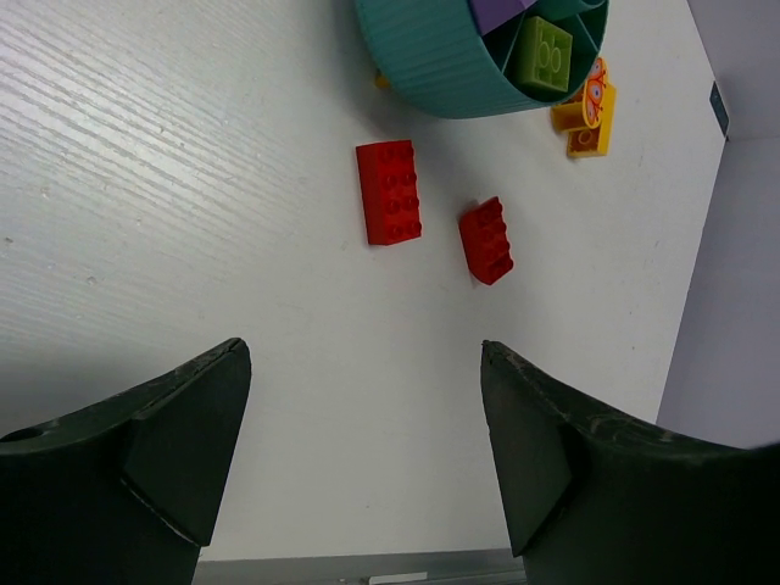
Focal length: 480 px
[request] Relative to the green plastic toy brick at pixel (x=545, y=43), is a leftward gripper move in the camera view a move toward or away from it?
[reply] Away from.
[request] Should the gripper head right in the camera's view if it wants to get sideways closer to the green plastic toy brick at pixel (x=545, y=43)?
[reply] Yes.
